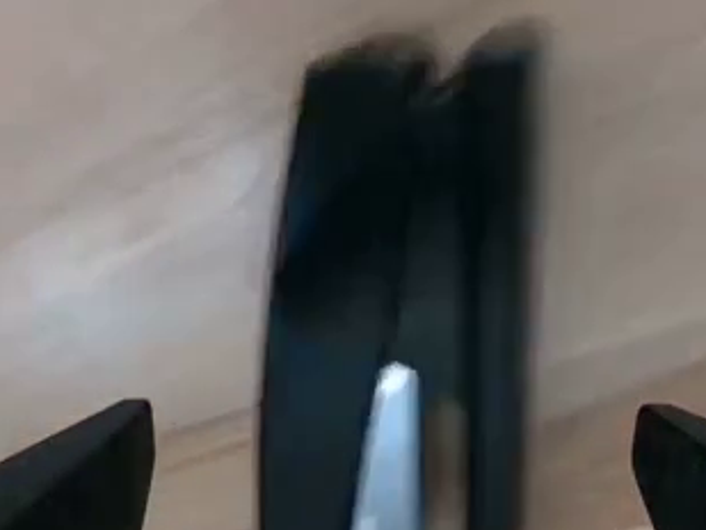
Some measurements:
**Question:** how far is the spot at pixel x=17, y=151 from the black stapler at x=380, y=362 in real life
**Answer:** roughly 9.1 cm

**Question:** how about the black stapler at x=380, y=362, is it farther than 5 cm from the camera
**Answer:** yes

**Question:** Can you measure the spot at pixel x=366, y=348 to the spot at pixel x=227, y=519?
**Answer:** Roughly 8.7 cm in a straight line.

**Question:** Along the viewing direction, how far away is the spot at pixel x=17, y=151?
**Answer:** It's roughly 15.6 cm from the lens.

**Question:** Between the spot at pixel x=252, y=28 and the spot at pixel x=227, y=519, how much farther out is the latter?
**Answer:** Something like 4.8 cm.

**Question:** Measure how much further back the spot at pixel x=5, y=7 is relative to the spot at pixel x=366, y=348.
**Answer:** My estimate is 2.1 cm.

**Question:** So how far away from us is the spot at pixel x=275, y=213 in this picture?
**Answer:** Close to 15.0 cm.

